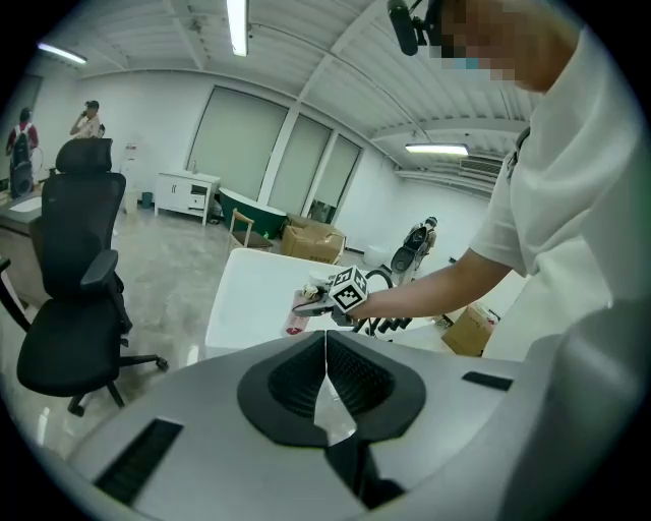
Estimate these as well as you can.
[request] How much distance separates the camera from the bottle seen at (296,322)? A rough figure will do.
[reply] Approximately 41 cm.
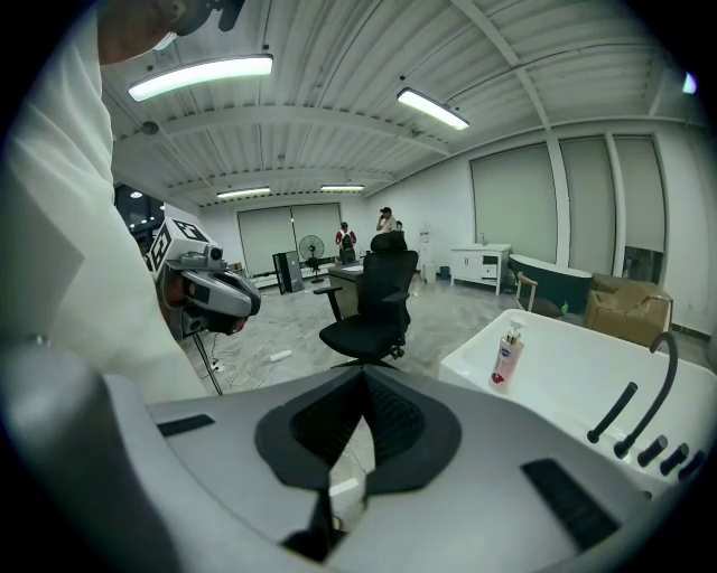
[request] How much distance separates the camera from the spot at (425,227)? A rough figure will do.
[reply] Approximately 440 cm.
